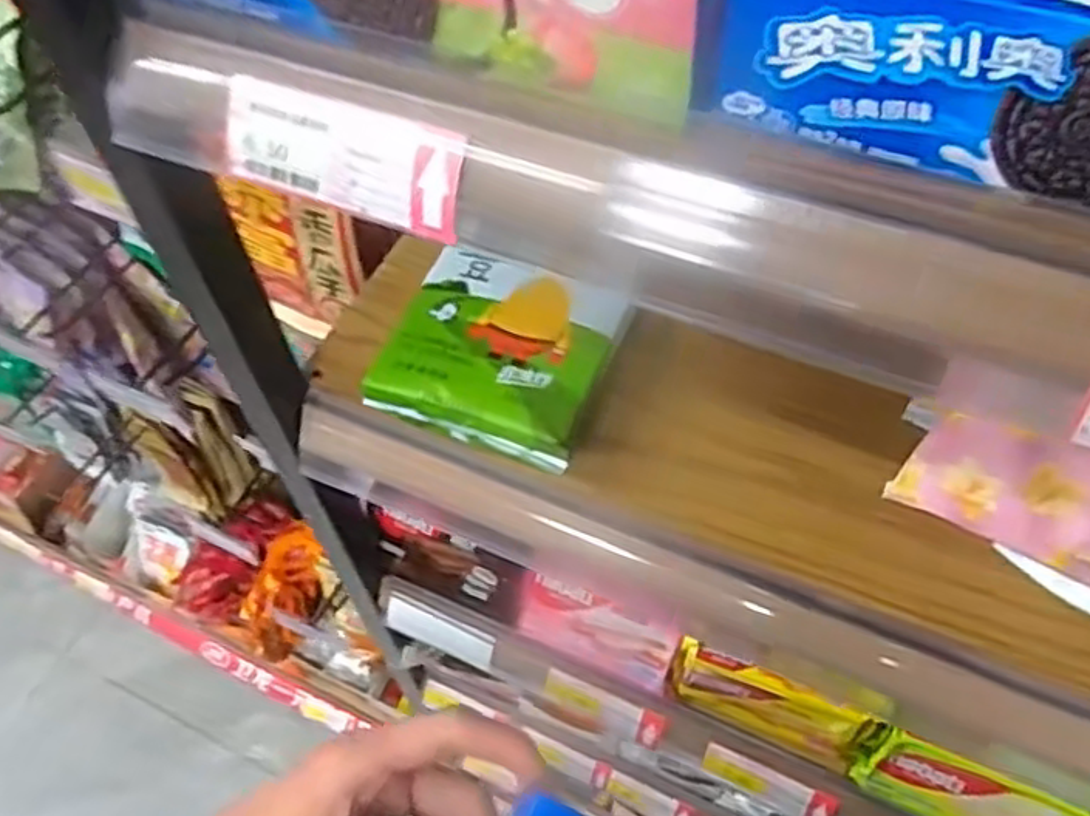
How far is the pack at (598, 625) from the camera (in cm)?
67.5
